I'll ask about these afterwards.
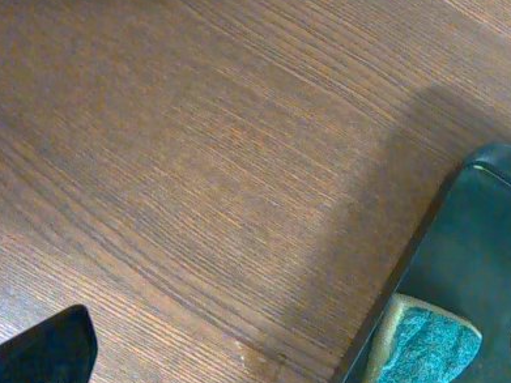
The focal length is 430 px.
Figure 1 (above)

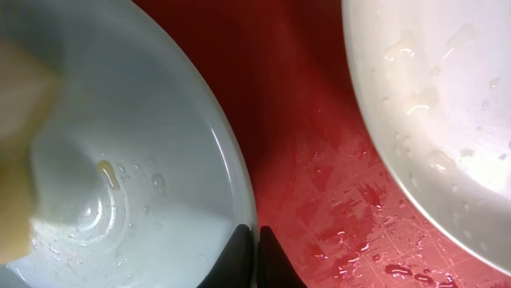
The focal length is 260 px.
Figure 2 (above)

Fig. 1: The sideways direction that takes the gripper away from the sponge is left.
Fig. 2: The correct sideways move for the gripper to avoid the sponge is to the right.
